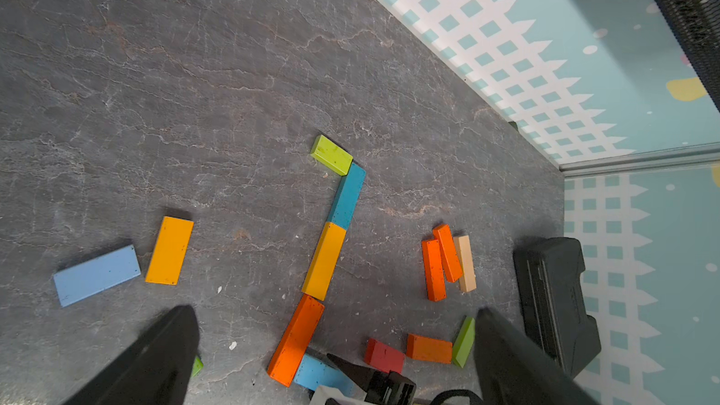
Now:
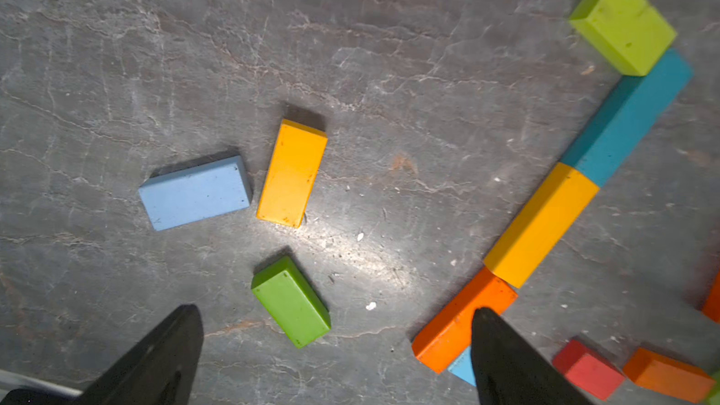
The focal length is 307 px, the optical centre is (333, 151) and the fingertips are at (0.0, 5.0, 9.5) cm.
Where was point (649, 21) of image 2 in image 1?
[340, 152]
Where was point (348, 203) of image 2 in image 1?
[209, 266]
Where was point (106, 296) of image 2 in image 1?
out of view
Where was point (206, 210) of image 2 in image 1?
[107, 283]
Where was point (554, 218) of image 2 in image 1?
[329, 251]
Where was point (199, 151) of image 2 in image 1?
[101, 245]
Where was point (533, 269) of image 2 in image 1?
[327, 286]
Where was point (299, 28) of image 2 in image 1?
[173, 166]
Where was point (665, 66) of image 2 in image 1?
[353, 170]
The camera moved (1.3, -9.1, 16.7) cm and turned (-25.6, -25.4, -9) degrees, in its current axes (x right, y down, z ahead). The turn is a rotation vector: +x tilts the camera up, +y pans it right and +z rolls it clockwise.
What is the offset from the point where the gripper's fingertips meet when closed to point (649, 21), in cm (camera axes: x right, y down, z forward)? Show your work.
Match in image 1: (340, 152)
Lens distortion: small
With the camera's turn undone = (340, 152) rotated by (25.6, 25.4, 9) degrees = (512, 8)
Shift in x = 512 − 649 = -137 px
Pixels from centre = 512 − 333 = 179 px
Depth = (focal length × move right − pixels from centre × move ahead) ÷ shift = (307 × 1.3 − 179 × 16.7) ÷ (-137) = (399.1 − 2989.3) ÷ (-137) = -2590.2 ÷ (-137) = 18.9 cm
Right of the camera ≈ 19.5 cm
Down from the camera ≈ -7.5 cm
Offset = (right, down, depth) − fingertips = (19.5, -7.5, 18.9) − (0.0, 5.0, 9.5) = (19.5, -12.5, 9.4) cm
Between the fingers? no
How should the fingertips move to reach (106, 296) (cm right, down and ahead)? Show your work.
Match in image 1: out of view, so can't triangulate
Depth by eye ≈ 21.3 cm
Right of the camera ≈ -15.8 cm
Down from the camera ≈ 9.5 cm
Offset = (right, down, depth) − fingertips = (-15.8, 9.5, 21.3) − (0.0, 5.0, 9.5) = (-15.8, 4.5, 11.8) cm
Between the fingers? no
